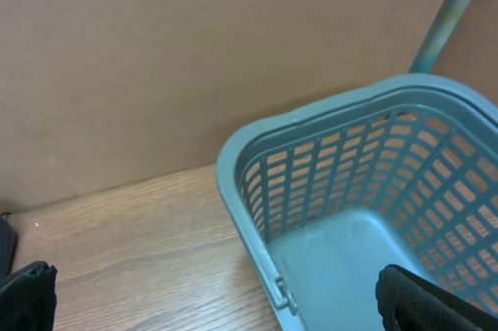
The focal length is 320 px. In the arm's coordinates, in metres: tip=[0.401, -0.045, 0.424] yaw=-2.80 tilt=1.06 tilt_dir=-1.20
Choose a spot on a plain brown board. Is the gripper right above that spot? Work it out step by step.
Plain brown board: at (108, 84)
Spot straight below the gripper: below the image
Offset right in the image ≈ -0.177 m
Offset up in the image ≈ 0.329 m
Image right, in the arm's axes = (cos(yaw), sin(yaw)) = (cos(-2.80), sin(-2.80)) = (-0.942, -0.335)
Image up, in the arm's axes = (-sin(yaw), cos(yaw)) = (0.335, -0.942)
Move = offset right * image right + offset up * image up = -0.177 * (-0.942, -0.335) + 0.329 * (0.335, -0.942) = (0.277, -0.251) m
Goal = tip + move = (0.401, -0.045) + (0.277, -0.251) = (0.678, -0.296) m
Length of the move = sqrt(0.277^2 + (-0.251)^2) = 0.374 m
Lined up (within 0.02 m)? 0.374 >= 0.02, so no
